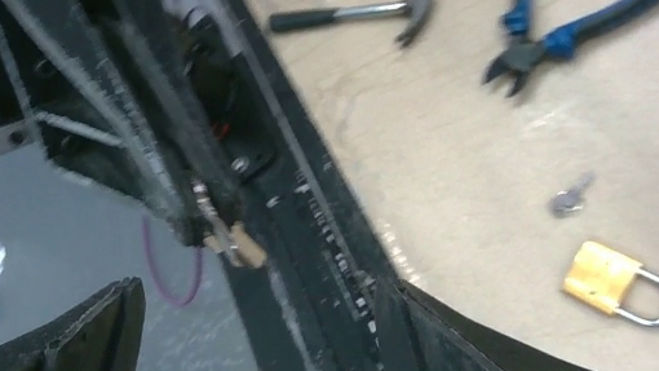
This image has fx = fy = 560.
**Are the gripper fingertips closer than 39 centimetres to the small brass padlock at (605, 270)? Return a boolean.**
True

**To get my fingers lined up with the hammer at (415, 7), which way and how far do I move sideways? (in centimeters) Say it as you would aloud.**
Twelve centimetres right

**How far forward until the jaws are level with the hammer at (415, 7)? (in centimeters) Say it as you would aloud.**
Thirty-two centimetres

